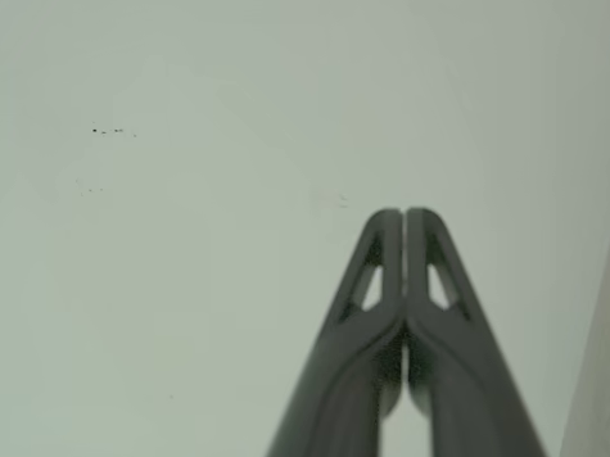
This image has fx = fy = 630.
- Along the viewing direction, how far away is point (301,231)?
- 75.3 cm.
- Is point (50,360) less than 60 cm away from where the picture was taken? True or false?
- False.
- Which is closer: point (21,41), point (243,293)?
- Point (21,41).
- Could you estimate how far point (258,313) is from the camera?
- 85.0 cm.
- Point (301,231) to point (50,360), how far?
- 45.1 cm.
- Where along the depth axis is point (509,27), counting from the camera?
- 55.8 cm.
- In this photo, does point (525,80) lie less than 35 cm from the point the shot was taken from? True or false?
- False.
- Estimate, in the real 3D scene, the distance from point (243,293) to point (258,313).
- 3.9 cm.
